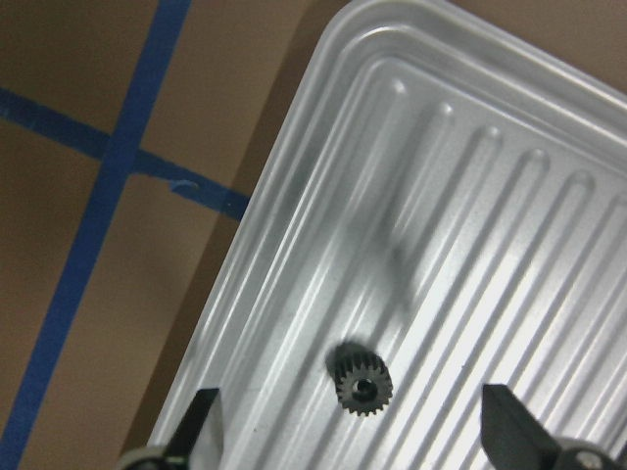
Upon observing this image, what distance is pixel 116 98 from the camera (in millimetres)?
158

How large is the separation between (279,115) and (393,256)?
2.62 inches

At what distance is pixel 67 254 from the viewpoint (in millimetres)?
167

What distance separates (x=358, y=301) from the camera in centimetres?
17.4

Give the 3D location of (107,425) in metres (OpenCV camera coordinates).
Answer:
(-0.083, 0.076, 0.180)

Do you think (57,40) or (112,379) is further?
(112,379)

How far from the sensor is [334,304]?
6.86 inches

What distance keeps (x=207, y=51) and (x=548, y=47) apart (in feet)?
0.395

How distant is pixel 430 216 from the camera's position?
17.0 centimetres

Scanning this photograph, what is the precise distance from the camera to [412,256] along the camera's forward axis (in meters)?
0.172

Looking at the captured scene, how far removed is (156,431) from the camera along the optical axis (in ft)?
0.583

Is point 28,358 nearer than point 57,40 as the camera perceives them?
No

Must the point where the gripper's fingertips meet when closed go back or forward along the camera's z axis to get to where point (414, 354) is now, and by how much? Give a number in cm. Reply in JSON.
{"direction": "forward", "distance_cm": 1.9}

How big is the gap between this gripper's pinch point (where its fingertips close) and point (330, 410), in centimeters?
2.6

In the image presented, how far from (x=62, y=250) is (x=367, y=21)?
135mm

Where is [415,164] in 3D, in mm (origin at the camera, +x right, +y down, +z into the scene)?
(36, -26, 166)

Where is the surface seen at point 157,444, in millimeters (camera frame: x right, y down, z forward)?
(-62, 82, 178)

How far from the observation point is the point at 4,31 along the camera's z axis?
15.2cm

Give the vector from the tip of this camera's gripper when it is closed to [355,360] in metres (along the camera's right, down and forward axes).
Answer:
(0.003, -0.010, 0.013)

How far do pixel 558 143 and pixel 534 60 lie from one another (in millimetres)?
31

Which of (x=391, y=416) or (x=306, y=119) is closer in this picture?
(x=306, y=119)

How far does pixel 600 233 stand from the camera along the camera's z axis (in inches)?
6.84

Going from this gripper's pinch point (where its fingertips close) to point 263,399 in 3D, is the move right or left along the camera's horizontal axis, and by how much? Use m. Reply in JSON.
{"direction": "left", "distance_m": 0.032}

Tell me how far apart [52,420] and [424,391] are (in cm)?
14.8

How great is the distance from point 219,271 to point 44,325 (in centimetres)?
7.0
